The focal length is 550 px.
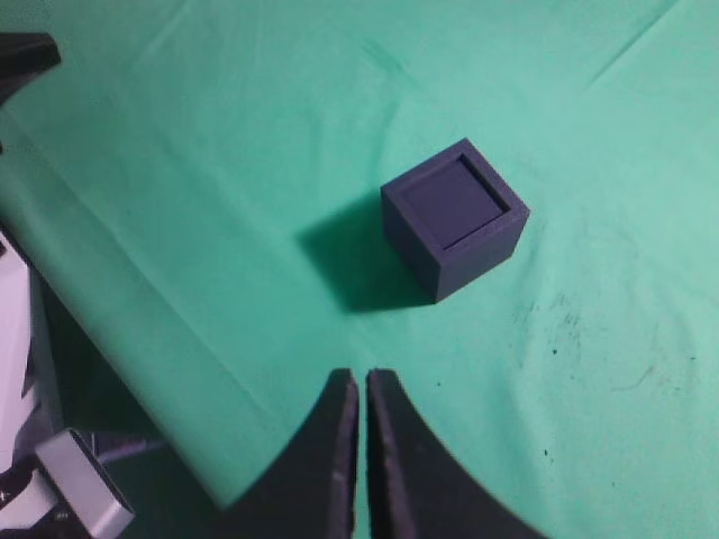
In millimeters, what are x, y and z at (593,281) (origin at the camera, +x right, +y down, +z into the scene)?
(196, 27, 470)

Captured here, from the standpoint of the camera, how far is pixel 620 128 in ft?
1.751

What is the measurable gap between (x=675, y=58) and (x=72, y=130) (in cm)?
63.5

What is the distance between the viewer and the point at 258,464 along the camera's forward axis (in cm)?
42.7

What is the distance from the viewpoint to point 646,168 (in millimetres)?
513

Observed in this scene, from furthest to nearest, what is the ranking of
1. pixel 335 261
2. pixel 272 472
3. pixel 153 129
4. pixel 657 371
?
pixel 153 129, pixel 335 261, pixel 657 371, pixel 272 472

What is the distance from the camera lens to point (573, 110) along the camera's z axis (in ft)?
1.797

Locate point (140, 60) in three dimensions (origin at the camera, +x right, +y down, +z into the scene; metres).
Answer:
(-0.254, -0.218, 0.639)

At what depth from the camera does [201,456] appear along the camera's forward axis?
436 millimetres

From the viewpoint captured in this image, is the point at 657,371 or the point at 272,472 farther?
the point at 657,371

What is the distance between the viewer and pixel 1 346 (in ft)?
1.518

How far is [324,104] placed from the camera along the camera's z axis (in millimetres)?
582

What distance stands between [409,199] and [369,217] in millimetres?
95

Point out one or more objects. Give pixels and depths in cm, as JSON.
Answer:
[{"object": "box", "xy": [471, 254], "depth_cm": 41.7}, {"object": "small cube", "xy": [455, 201], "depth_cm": 42.5}]

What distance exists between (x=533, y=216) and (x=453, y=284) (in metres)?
0.112

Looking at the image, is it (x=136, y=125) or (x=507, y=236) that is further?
(x=136, y=125)

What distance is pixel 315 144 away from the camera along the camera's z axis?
56.1 centimetres

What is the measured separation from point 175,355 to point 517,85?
421mm
